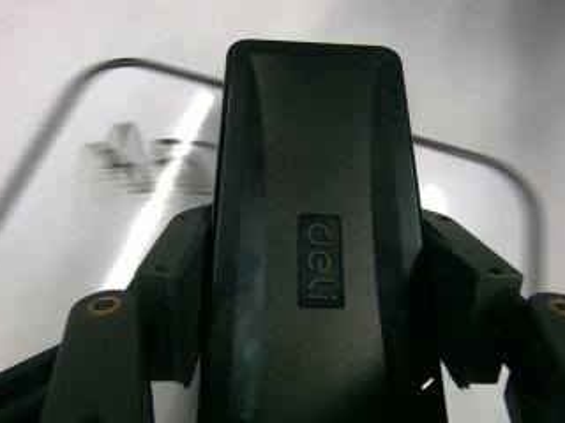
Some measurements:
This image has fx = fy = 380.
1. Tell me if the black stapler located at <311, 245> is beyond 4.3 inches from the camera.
No.
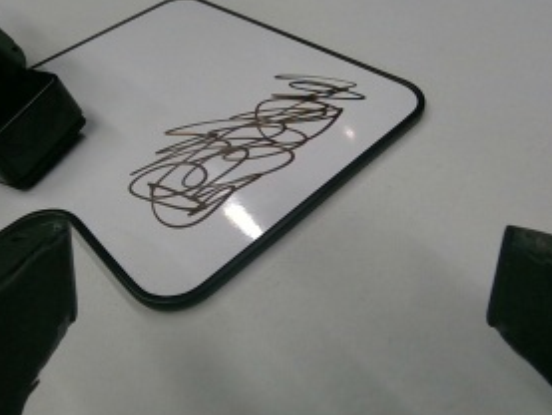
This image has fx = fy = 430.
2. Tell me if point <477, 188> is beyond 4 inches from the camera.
Yes.
